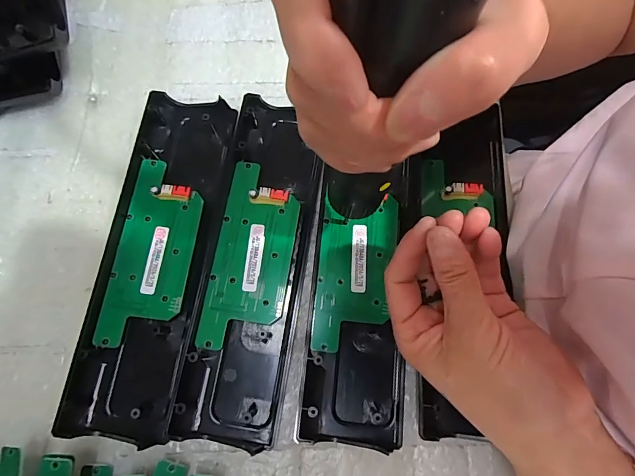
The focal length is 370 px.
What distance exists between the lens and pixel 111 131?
0.30m

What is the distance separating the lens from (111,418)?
24.0cm

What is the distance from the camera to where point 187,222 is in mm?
271

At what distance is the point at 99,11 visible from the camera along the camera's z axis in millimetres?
334

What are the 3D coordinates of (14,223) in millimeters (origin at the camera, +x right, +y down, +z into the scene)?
(-232, -11, 281)

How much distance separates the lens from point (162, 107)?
29.9 cm

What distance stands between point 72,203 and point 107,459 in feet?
0.61

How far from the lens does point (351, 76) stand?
9.7 centimetres

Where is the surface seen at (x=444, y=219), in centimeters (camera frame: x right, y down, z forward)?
(6.5, -0.9, 18.8)

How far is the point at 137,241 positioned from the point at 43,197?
9.2 cm

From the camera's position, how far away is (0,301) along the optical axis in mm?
267

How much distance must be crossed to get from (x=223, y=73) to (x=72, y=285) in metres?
0.21

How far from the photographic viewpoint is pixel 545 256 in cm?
21.7

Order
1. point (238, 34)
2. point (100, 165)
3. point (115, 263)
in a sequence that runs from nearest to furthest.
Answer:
1. point (115, 263)
2. point (100, 165)
3. point (238, 34)

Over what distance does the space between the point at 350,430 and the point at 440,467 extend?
6.3 cm

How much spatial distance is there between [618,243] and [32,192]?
0.38 m

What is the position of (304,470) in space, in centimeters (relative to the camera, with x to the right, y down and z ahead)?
(-0.9, 15.1, 23.8)

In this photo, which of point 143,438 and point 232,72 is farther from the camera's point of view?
point 232,72

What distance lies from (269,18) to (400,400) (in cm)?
32.9

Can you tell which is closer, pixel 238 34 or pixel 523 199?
pixel 523 199

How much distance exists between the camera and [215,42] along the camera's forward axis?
0.32 metres

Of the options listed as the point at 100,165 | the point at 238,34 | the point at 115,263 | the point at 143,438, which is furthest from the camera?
the point at 238,34

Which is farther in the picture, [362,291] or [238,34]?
[238,34]
